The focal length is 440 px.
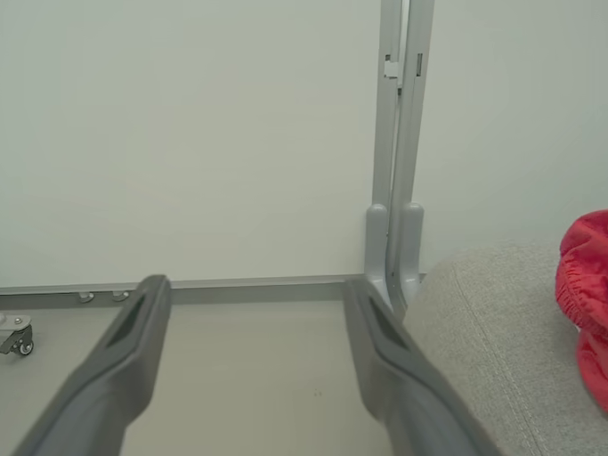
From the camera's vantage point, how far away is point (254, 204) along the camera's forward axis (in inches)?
33.66

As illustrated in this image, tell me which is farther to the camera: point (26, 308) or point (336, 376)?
point (26, 308)

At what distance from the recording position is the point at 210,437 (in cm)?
66.7

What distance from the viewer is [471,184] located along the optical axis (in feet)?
2.801

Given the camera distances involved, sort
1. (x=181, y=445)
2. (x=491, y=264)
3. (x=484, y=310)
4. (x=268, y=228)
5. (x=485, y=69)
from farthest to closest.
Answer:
(x=268, y=228), (x=485, y=69), (x=181, y=445), (x=491, y=264), (x=484, y=310)

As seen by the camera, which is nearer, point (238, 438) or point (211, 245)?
point (238, 438)

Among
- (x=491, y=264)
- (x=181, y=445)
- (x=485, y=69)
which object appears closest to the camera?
(x=491, y=264)

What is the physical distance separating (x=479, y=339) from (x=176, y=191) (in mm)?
612

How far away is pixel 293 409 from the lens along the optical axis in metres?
0.717

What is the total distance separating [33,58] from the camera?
705 mm

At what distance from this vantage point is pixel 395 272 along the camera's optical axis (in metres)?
0.910

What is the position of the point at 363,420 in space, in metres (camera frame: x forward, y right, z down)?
(0.697, 0.094, 0.308)

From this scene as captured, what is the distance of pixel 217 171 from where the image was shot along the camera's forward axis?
2.691 feet

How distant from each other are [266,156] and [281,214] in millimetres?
121

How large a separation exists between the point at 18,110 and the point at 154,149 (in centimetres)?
25.9

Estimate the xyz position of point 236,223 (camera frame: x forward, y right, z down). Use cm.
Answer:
(87.3, -13.7, -0.7)

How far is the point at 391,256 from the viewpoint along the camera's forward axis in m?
0.905

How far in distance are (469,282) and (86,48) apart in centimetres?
68.7

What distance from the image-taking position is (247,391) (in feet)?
2.462

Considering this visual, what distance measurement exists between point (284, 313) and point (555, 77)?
64.0cm

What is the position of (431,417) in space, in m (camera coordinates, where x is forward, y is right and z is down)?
(0.073, 0.021, 0.031)

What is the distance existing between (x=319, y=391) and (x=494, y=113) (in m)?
0.559

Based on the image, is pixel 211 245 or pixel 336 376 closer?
pixel 336 376
